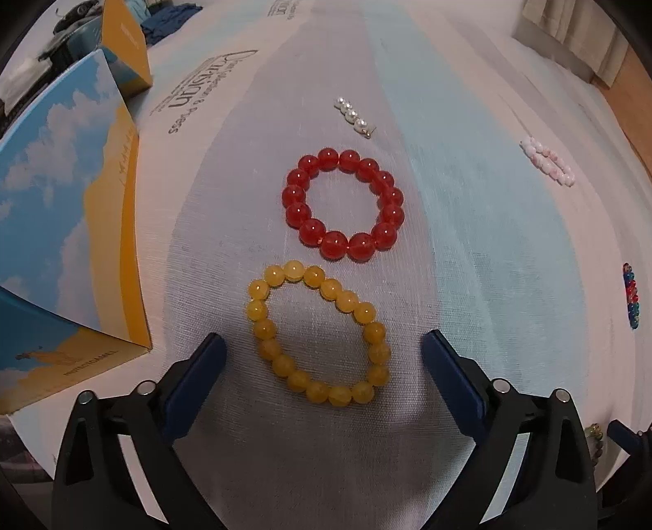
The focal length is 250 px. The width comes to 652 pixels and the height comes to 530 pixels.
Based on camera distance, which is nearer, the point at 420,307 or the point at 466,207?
the point at 420,307

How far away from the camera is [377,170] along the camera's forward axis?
5.80 inches

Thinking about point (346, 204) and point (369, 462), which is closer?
point (369, 462)

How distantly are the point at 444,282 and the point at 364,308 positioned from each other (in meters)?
0.047

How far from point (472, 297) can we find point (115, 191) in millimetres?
232

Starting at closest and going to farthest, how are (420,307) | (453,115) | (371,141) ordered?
(420,307), (371,141), (453,115)

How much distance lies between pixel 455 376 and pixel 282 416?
0.245 feet

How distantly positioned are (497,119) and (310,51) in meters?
0.269

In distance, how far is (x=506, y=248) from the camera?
134 millimetres

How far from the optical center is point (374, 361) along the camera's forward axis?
10.6 centimetres

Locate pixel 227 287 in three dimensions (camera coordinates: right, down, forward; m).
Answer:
(-0.049, 0.011, 0.121)

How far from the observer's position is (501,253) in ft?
0.433

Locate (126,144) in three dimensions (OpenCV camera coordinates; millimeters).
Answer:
(-175, -107, 151)

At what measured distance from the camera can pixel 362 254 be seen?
0.125 metres

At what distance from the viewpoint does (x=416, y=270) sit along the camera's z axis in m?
0.127

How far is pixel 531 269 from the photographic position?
12.8 centimetres

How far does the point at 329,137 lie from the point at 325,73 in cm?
13.6

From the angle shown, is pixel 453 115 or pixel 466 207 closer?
pixel 466 207

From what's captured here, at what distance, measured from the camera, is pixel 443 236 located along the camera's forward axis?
0.136 m

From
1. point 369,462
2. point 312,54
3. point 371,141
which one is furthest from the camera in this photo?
point 312,54

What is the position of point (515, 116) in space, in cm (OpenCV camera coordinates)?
(25.6, -20.2, 22.4)

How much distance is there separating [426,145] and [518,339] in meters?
0.152

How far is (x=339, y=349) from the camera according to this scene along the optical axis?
0.110 m
